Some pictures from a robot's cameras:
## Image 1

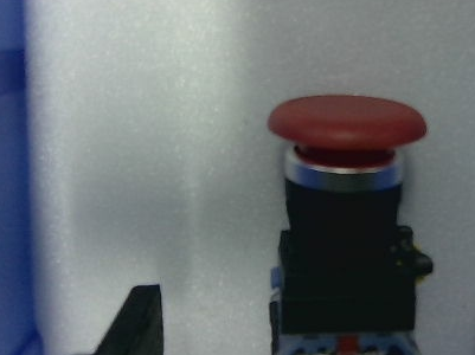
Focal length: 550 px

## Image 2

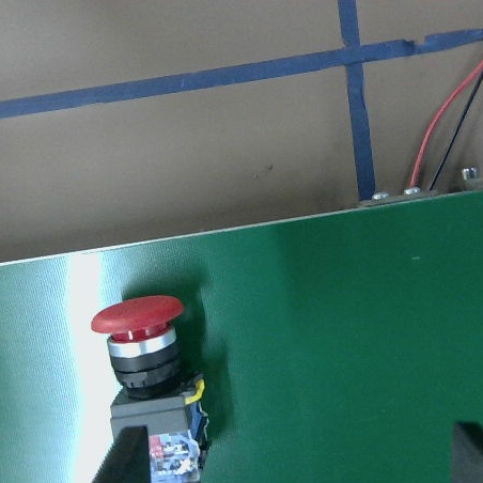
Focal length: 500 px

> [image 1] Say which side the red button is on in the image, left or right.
Right
